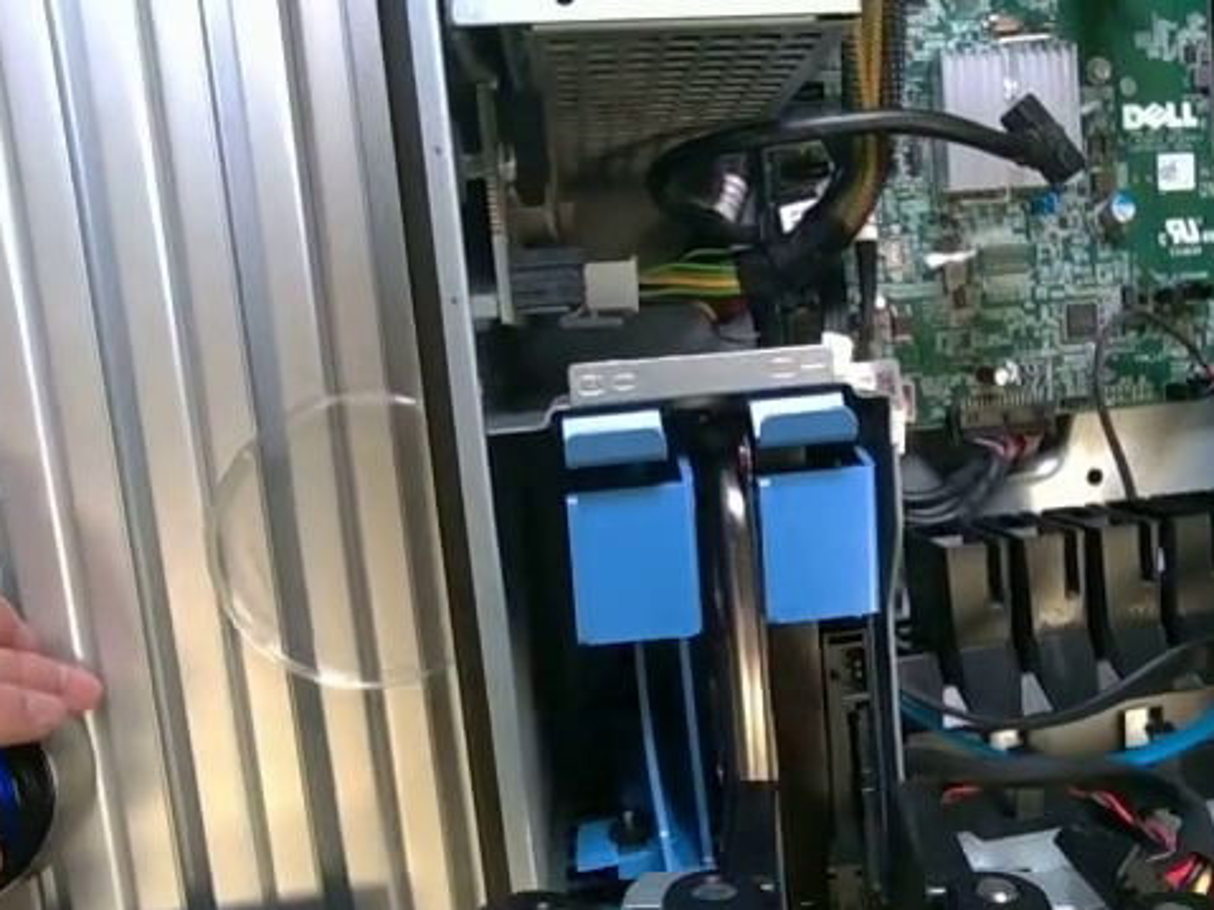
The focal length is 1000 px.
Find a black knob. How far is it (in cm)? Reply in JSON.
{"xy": [3, 792], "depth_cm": 27.5}
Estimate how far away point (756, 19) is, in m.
0.153
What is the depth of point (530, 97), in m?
0.181
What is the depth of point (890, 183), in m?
0.307
